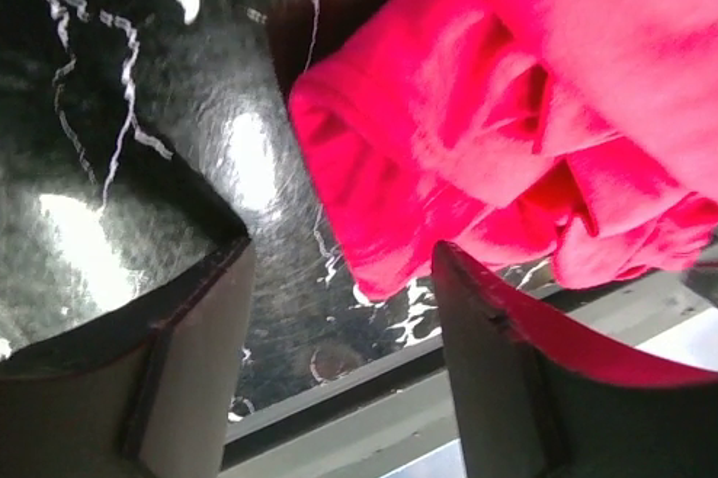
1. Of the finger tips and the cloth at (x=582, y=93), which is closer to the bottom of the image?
the finger tips
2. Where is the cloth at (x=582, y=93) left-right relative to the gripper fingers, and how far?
right by 5.5 cm
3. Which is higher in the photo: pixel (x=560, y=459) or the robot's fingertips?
the robot's fingertips
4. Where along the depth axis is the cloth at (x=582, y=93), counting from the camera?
approximately 12.7 cm
